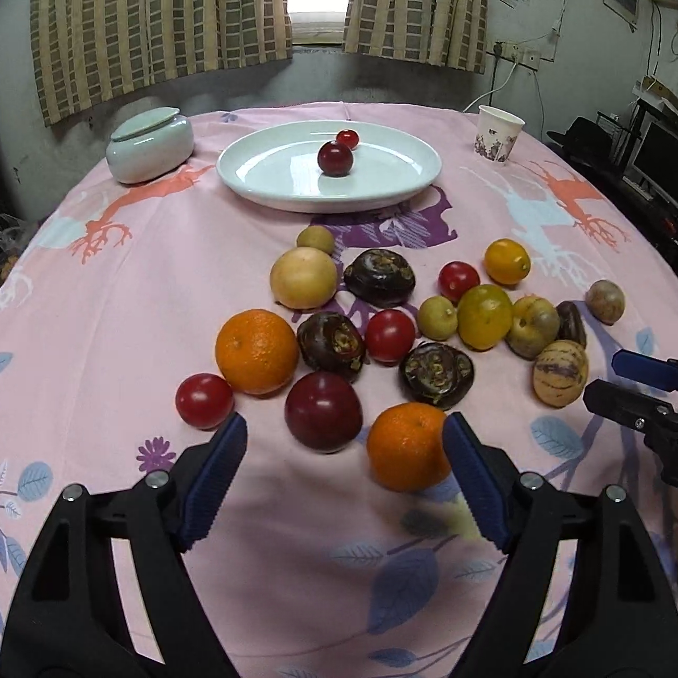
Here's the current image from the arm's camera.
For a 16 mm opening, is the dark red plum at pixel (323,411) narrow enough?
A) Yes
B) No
B)
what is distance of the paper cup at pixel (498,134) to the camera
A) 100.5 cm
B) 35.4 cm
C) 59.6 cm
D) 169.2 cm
B)
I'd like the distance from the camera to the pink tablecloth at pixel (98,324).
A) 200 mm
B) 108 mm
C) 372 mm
A)
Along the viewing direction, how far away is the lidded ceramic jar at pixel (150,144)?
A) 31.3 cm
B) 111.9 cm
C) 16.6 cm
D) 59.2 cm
A)
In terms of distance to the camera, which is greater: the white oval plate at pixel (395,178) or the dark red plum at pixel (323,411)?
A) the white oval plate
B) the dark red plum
A)
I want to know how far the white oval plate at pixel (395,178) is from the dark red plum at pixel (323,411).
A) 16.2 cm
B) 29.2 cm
B)
